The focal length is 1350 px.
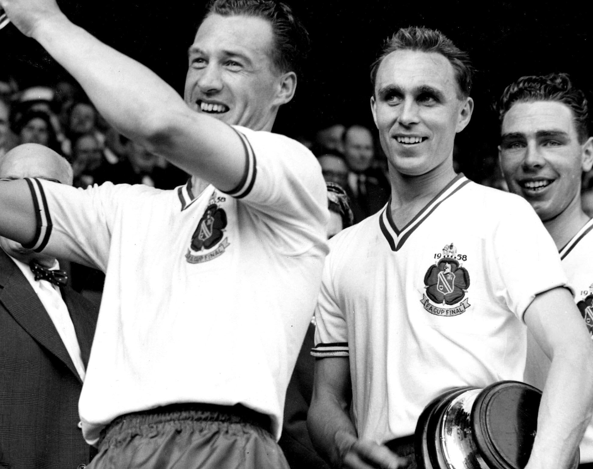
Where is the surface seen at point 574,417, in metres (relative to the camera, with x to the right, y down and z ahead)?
(0.54, 0.36, 2.65)

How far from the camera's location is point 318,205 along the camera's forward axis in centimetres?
260

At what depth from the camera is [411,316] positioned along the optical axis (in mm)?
2968

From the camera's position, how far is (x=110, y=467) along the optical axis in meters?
2.38

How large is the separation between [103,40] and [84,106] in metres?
0.74

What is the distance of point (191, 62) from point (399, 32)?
667mm

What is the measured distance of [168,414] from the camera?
2.39 m

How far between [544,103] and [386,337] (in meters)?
1.05

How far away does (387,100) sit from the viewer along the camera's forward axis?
10.7ft

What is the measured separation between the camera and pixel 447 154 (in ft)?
10.5

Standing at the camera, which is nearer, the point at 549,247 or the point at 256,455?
the point at 256,455

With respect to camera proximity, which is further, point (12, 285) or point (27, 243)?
point (12, 285)

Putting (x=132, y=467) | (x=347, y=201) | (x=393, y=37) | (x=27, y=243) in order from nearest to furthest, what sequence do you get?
1. (x=132, y=467)
2. (x=27, y=243)
3. (x=393, y=37)
4. (x=347, y=201)

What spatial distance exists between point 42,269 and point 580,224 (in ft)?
4.81

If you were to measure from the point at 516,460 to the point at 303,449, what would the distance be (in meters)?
0.88

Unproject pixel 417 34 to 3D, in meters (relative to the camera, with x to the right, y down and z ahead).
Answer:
(0.29, -0.48, 3.29)

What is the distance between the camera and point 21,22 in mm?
2398

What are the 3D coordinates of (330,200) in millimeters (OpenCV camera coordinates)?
(104, -101, 4080)

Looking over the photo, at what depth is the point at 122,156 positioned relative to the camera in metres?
5.90

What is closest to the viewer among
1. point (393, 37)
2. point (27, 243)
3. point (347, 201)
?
point (27, 243)

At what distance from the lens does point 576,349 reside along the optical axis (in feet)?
8.93

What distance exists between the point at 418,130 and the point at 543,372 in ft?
2.09

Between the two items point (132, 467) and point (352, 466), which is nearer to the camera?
point (132, 467)
